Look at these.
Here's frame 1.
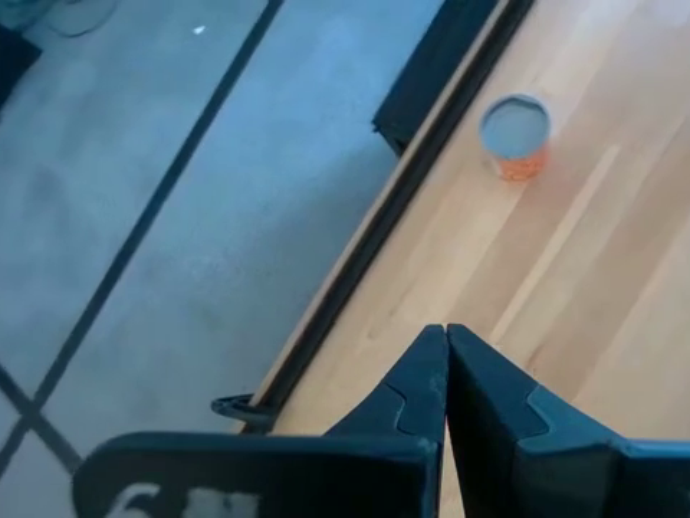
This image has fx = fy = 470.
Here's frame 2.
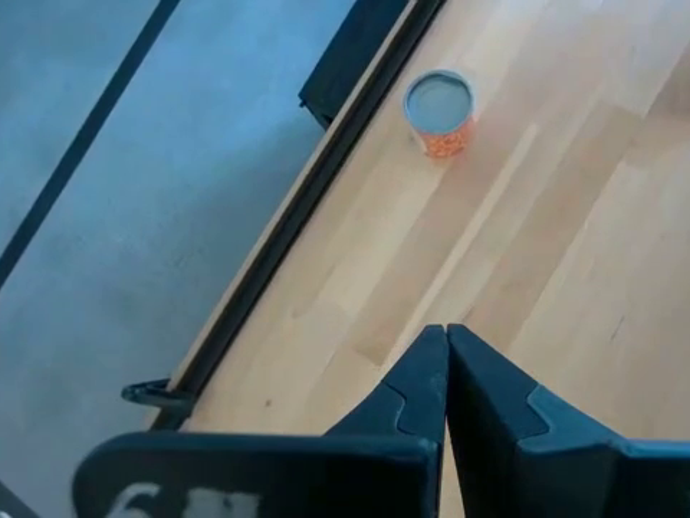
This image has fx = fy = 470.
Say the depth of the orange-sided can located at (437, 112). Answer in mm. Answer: approximately 431 millimeters
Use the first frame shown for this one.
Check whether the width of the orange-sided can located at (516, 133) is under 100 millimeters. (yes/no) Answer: yes
